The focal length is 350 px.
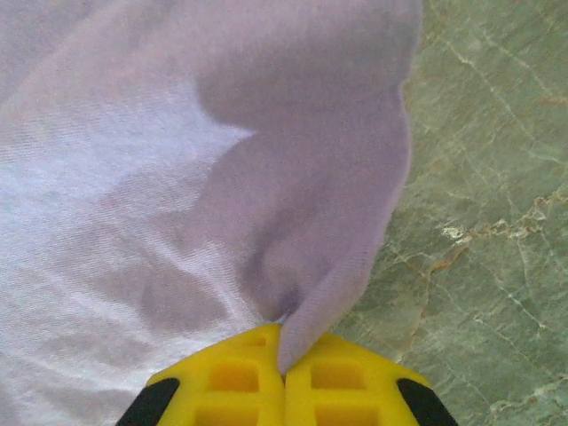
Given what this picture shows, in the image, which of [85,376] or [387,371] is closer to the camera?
[387,371]

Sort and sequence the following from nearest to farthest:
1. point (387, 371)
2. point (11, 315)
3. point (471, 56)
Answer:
point (387, 371) → point (471, 56) → point (11, 315)

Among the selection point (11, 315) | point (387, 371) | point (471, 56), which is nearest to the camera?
point (387, 371)

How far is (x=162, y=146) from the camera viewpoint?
0.097 meters

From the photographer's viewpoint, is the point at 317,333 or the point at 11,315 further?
the point at 11,315

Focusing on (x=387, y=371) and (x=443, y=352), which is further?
(x=443, y=352)

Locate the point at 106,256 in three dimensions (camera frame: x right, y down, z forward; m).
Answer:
(-0.057, 0.015, 0.108)

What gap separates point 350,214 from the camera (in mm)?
96

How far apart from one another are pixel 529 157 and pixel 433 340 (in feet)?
0.197

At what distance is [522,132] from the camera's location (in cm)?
9.3

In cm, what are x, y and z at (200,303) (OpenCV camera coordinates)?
(-2.6, 2.8, 10.4)

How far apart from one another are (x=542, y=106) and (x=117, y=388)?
0.512ft

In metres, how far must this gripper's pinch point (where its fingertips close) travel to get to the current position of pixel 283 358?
0.023

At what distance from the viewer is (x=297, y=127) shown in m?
0.095

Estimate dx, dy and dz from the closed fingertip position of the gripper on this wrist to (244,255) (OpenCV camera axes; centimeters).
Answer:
(-1.3, -2.2, 0.6)

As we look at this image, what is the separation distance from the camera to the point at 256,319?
0.329ft

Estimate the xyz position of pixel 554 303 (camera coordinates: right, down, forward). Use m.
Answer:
(0.080, 0.028, 0.103)

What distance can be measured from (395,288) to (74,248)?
100 mm

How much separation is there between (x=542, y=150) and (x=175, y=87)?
0.101 metres

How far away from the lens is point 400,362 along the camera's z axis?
0.109 m

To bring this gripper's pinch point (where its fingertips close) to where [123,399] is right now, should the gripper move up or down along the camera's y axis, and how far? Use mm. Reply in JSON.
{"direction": "down", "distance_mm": 31}

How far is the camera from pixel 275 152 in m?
0.096

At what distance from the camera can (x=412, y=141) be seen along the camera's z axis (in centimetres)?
9.5

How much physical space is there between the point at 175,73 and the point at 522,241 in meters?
0.108

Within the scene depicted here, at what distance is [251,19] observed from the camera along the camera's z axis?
89 mm

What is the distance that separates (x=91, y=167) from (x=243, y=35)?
58 mm

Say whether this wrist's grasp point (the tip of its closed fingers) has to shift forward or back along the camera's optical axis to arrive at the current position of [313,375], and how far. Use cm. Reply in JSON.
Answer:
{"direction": "back", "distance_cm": 2.4}
